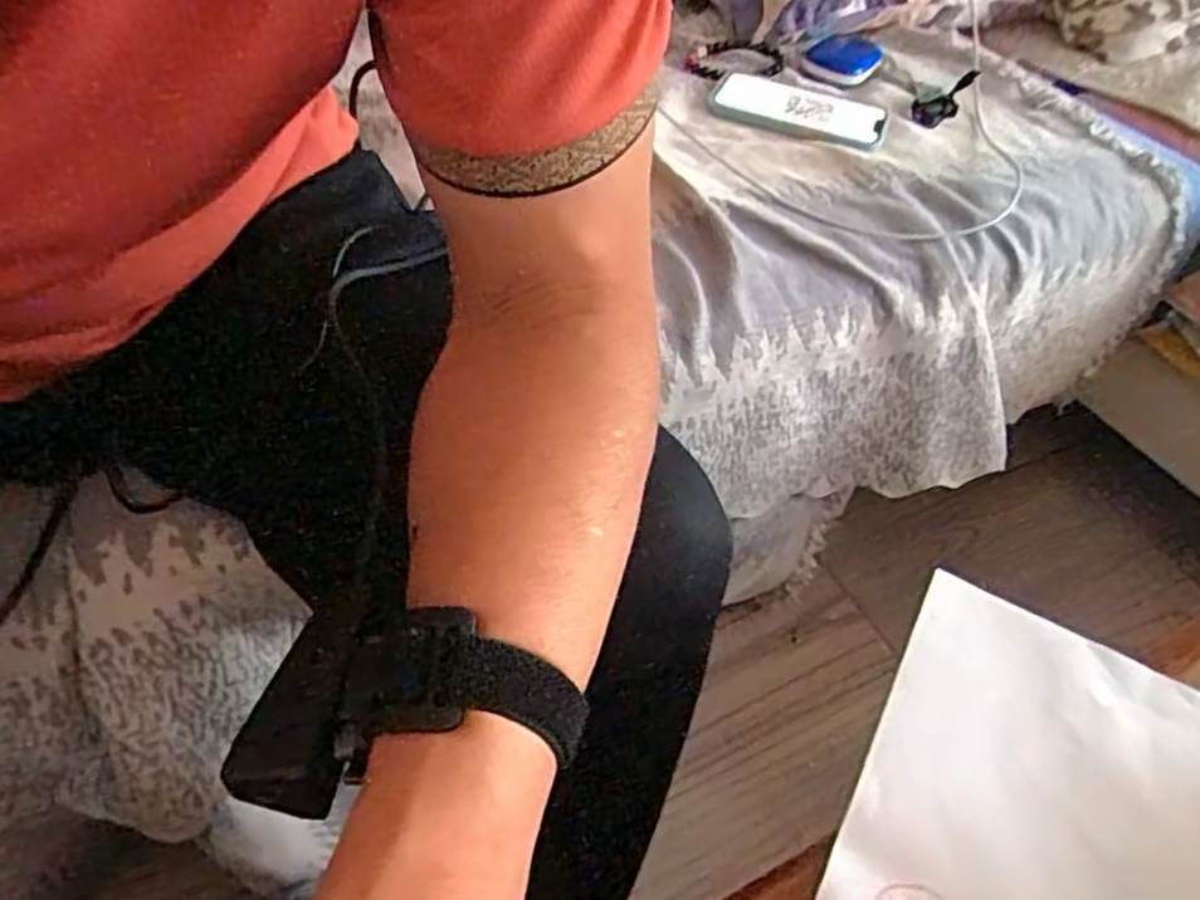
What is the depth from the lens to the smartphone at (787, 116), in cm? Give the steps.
Edge pixels: (710, 93), (885, 137)
Physical size parallel to the image plane ~ 15.4 cm
Size in pixels = sqrt((885 - 710)**2 + (137 - 93)**2) = 180 px
Focal length ~ 830 px
Depth = focal length * physical size / size in pixels = 830 * 15.4 / 180 = 71.0 cm
